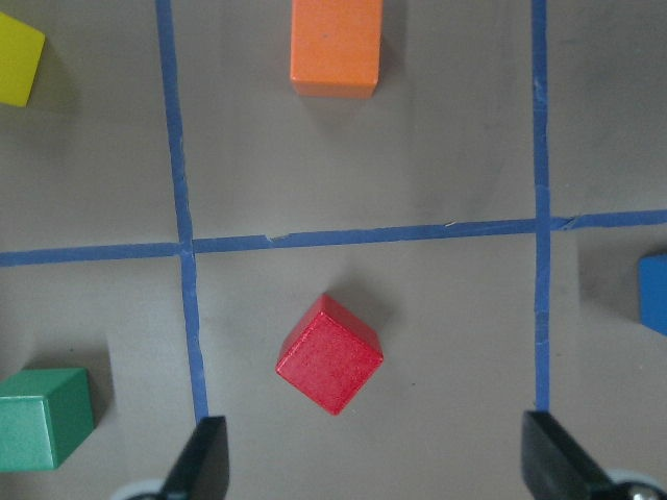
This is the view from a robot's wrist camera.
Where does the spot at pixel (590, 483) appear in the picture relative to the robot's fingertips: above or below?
below

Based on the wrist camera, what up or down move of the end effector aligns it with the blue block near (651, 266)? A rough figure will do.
up: 3 cm

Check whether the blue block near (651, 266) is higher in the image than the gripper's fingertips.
yes

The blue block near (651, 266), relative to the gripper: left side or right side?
right

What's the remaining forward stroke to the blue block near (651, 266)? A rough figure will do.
17 cm

